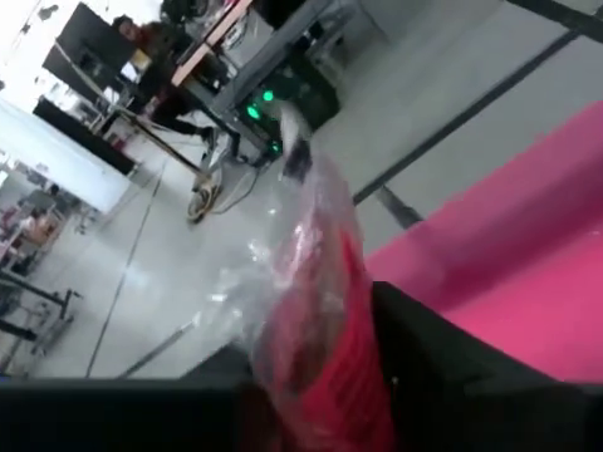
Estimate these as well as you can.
**Question:** Say the depth of the spot at pixel (594, 251).
1) 0.3 m 2) 0.2 m 3) 0.1 m
**Answer:** 2

**Question:** What distance is there between the spot at pixel (107, 57) and the spot at pixel (408, 116)?
1) 1.8 m 2) 1.3 m
**Answer:** 1

**Question:** What distance separates the spot at pixel (107, 57) from the camera?
1) 1.2 m 2) 2.5 m
**Answer:** 2

**Question:** Is it the spot at pixel (60, 276) or the spot at pixel (170, 106) that's closer to the camera?
1) the spot at pixel (170, 106) 2) the spot at pixel (60, 276)
**Answer:** 1

**Question:** Does the gap between the lens and the spot at pixel (408, 116) exceed 1 m?
1) Yes 2) No
**Answer:** 1

**Question:** Is the spot at pixel (249, 42) less than 1 m away from where the picture was taken?
1) No 2) Yes
**Answer:** 1

**Question:** what depth is the spot at pixel (180, 111) at
1) 3.1 m 2) 5.4 m
**Answer:** 1

